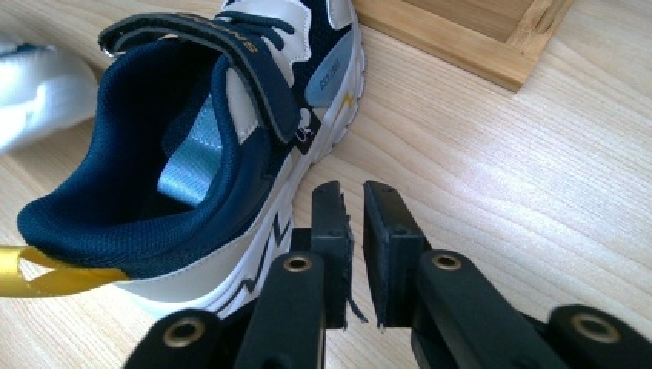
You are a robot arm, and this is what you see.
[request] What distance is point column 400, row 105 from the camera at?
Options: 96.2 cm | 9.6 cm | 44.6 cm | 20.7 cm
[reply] 20.7 cm
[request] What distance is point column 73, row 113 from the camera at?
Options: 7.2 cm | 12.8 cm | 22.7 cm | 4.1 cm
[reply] 22.7 cm
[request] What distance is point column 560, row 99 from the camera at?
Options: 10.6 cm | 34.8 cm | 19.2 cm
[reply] 19.2 cm
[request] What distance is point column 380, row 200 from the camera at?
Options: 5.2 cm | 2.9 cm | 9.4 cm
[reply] 9.4 cm
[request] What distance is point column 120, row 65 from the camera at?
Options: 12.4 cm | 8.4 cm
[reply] 12.4 cm
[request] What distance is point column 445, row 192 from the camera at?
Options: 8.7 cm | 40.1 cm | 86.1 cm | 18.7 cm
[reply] 18.7 cm
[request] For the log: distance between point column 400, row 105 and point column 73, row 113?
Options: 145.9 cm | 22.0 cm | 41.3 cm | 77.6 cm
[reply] 22.0 cm
